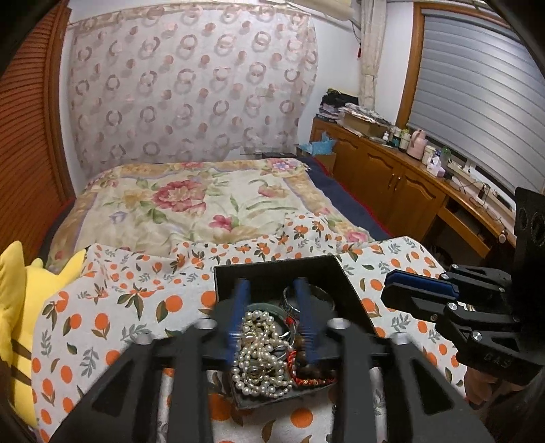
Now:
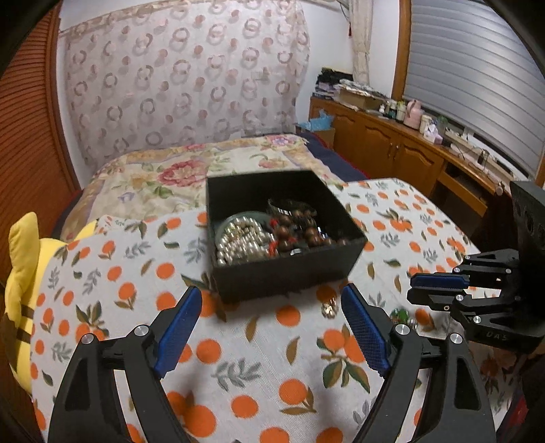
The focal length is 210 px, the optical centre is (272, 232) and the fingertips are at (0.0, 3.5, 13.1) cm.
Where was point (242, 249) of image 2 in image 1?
[258, 357]
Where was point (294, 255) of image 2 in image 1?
[318, 388]
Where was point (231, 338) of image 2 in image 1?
[248, 438]
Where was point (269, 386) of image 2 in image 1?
out of view
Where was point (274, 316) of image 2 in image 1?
[289, 418]
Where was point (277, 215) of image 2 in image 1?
[294, 314]
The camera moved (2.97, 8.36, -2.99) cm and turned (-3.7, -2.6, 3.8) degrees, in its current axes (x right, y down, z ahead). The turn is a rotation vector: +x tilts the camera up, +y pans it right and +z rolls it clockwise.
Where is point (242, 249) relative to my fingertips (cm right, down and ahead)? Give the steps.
In image 1: (258, 357)
Lens distortion: too large to triangulate
Depth ≈ 19.6 cm
Right of the camera = (x - centre x) * depth / focal length = (242 - 272) * 19.6 / 210 = -2.8 cm
Down from the camera = (y - centre y) * depth / focal length = (249 - 232) * 19.6 / 210 = 1.6 cm
Offset = (right, down, depth) - fingertips = (-2.8, 1.6, 19.6) - (0.0, 3.5, 13.1) = (-2.8, -1.9, 6.5) cm
Between the fingers? no
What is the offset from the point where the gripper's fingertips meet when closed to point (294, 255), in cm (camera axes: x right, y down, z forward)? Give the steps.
In image 1: (318, 388)
Lens distortion: too large to triangulate
Depth ≈ 14.9 cm
Right of the camera = (x - centre x) * depth / focal length = (294 - 272) * 14.9 / 210 = 1.6 cm
Down from the camera = (y - centre y) * depth / focal length = (255 - 232) * 14.9 / 210 = 1.6 cm
Offset = (right, down, depth) - fingertips = (1.6, 1.6, 14.9) - (0.0, 3.5, 13.1) = (1.6, -1.9, 1.8) cm
Between the fingers? no
